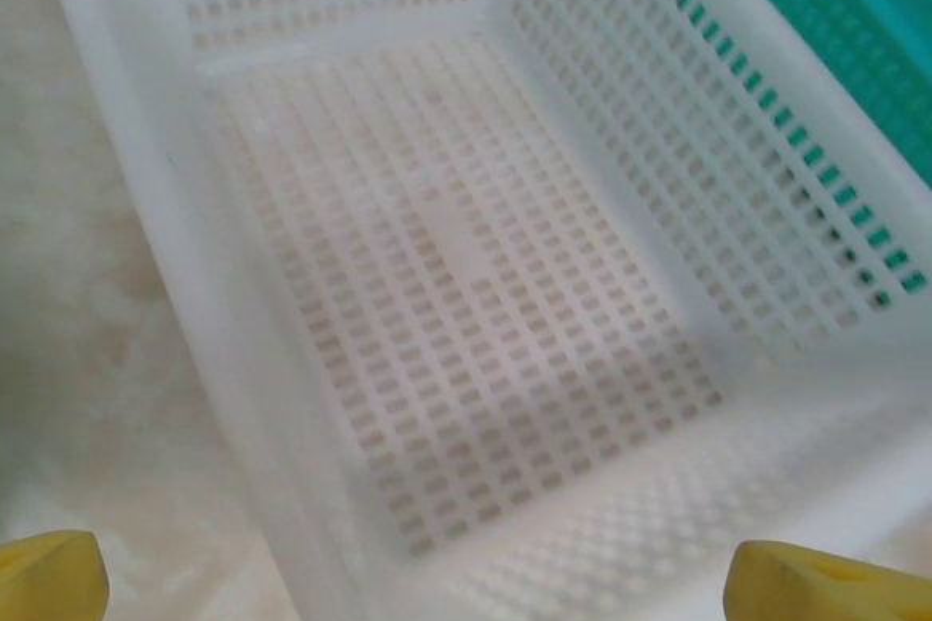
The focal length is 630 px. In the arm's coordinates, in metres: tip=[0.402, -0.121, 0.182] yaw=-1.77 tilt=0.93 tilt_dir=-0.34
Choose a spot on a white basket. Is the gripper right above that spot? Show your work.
White basket: at (533, 237)
Spot straight below the gripper: (366, 598)
Gap right in the picture ≈ 0.089 m
Gap up in the picture ≈ 0.178 m
Picture right, in the arm's axes = (cos(yaw), sin(yaw)) = (cos(-1.77), sin(-1.77)) = (-0.198, -0.980)
Picture up, in the arm's axes = (-sin(yaw), cos(yaw)) = (0.980, -0.198)
Move = gap right · picture right + gap up · picture up = 0.089 · (-0.198, -0.980) + 0.178 · (0.980, -0.198) = (0.157, -0.122) m
Target = tip + move = (0.402, -0.121) + (0.157, -0.122) = (0.559, -0.243) m
Length of the move = √(0.157² + (-0.122)²) = 0.199 m
Lined up (within 0.02 m)? 0.199 ≥ 0.02, so no
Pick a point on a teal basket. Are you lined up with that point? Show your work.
Teal basket: at (859, 5)
Spot straight below the gripper: (366, 598)
Gap right in the picture ≈ 0.213 m
Gap up in the picture ≈ 0.252 m
Picture right, in the arm's axes = (cos(yaw), sin(yaw)) = (cos(-1.77), sin(-1.77)) = (-0.198, -0.980)
Picture up, in the arm's axes = (-sin(yaw), cos(yaw)) = (0.980, -0.198)
Move = gap right · picture right + gap up · picture up = 0.213 · (-0.198, -0.980) + 0.252 · (0.980, -0.198) = (0.205, -0.259) m
Target = tip + move = (0.402, -0.121) + (0.205, -0.259) = (0.607, -0.380) m
Length of the move = √(0.205² + (-0.259)²) = 0.330 m
Lined up (within 0.02 m)? 0.330 ≥ 0.02, so no
